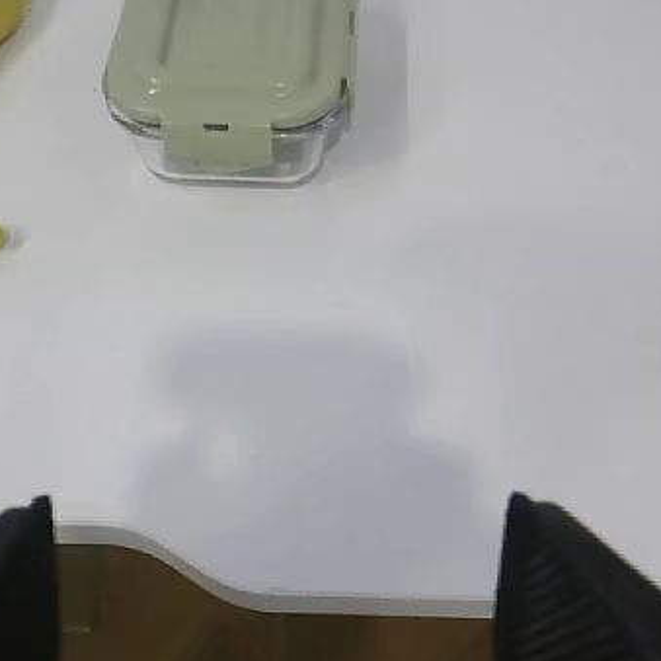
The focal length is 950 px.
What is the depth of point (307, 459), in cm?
36.2
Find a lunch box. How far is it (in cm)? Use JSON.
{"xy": [233, 51], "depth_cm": 40.7}
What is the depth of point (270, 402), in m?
0.376
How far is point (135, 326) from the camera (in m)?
0.399
